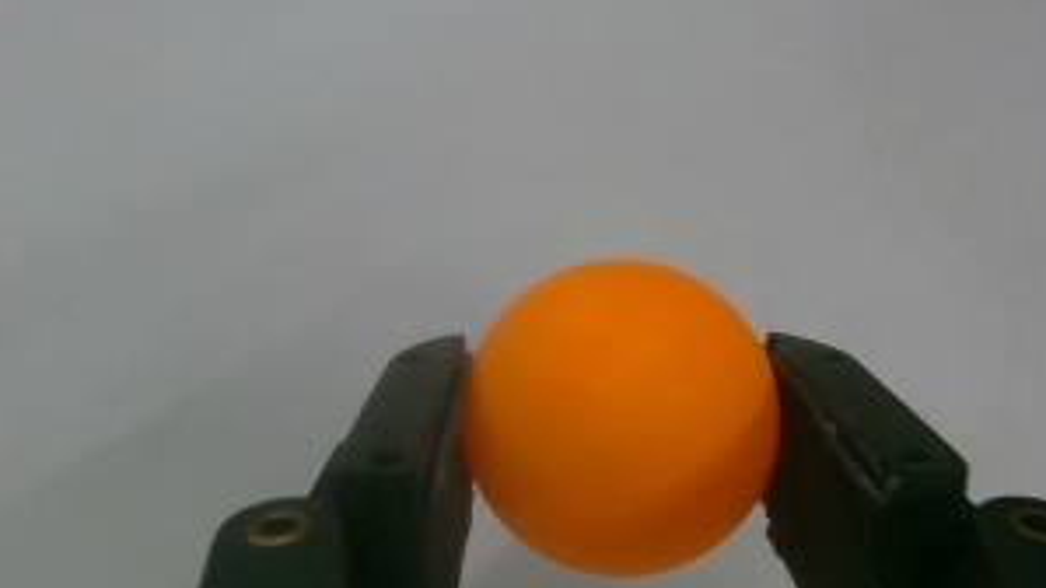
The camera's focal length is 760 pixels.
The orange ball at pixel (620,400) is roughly 3.3 centimetres across.
